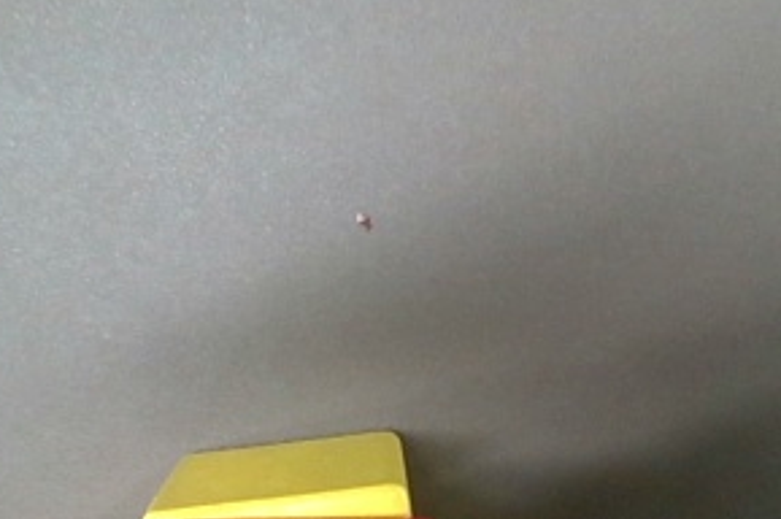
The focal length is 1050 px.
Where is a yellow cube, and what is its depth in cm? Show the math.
Position in the image: (328, 474)
Endpoints: (148, 506), (403, 471)
Span in pixels = √((403 - 148)² + (506 - 471)²) = 257 px
True span ≈ 4.9 cm
Distance = focal length × true span / span in pixels = 1050 × 4.9 / 257 = 20.0 cm
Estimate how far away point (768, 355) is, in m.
0.239
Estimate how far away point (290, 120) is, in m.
0.229
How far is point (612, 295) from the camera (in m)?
0.236
